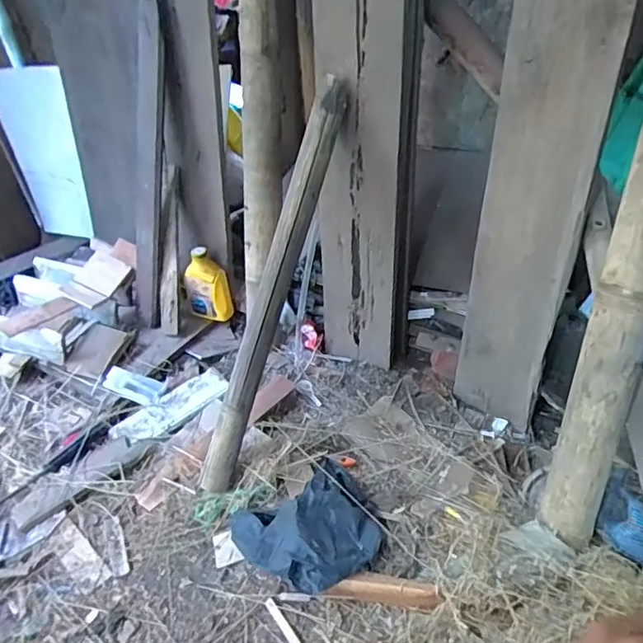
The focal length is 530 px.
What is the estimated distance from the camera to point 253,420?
112.5cm

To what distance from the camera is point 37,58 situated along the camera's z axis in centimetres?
222.6

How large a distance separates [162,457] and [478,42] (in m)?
1.023

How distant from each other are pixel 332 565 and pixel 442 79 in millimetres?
1157

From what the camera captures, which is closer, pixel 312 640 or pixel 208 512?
pixel 312 640

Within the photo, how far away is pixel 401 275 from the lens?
1179 millimetres

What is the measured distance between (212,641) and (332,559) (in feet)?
0.731

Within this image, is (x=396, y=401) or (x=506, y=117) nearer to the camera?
(x=506, y=117)

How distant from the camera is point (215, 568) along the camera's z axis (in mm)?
911

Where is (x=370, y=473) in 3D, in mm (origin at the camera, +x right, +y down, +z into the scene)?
(96, 298, 1032)

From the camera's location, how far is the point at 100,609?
871mm

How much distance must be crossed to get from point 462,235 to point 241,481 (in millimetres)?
768

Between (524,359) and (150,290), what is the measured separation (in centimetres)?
95.2

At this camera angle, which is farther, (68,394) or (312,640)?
(68,394)

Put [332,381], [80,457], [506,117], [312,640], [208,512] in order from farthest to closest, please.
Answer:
[332,381] > [80,457] > [208,512] > [506,117] > [312,640]

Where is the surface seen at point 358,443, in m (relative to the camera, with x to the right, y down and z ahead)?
(0.076, 0.253, 1.097)

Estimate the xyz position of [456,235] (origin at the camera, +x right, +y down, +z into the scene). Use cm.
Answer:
(32.8, -21.0, 128.3)

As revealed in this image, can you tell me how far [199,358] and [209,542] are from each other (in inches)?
20.40

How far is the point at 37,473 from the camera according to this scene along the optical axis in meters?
1.102

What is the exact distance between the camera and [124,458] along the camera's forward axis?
1088 millimetres

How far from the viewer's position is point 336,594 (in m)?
0.841

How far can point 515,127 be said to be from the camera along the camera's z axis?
882mm

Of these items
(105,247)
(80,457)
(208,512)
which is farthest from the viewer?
(105,247)
